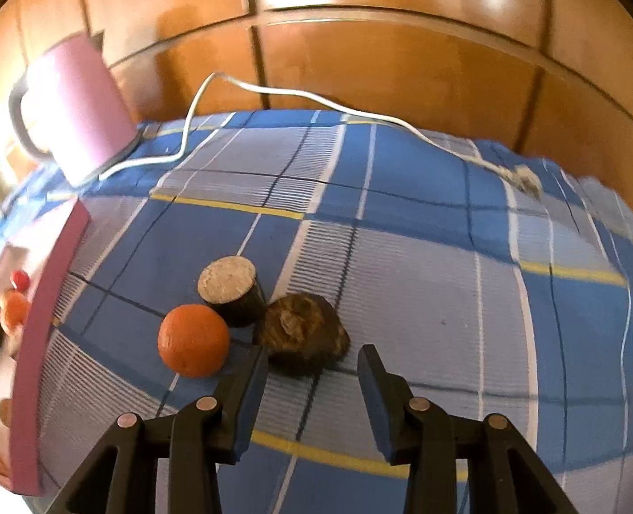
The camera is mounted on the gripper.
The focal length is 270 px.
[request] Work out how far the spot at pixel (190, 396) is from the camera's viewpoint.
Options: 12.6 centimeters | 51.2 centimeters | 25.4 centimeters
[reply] 12.6 centimeters
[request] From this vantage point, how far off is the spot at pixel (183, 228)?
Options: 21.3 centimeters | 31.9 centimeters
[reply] 21.3 centimeters
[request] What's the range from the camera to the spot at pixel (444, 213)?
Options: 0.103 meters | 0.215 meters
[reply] 0.215 meters
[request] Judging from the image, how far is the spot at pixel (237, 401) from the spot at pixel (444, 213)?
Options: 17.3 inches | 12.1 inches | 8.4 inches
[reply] 8.4 inches
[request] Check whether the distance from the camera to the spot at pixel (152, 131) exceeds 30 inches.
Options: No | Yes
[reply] No
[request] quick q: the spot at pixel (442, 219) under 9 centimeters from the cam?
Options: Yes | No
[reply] No
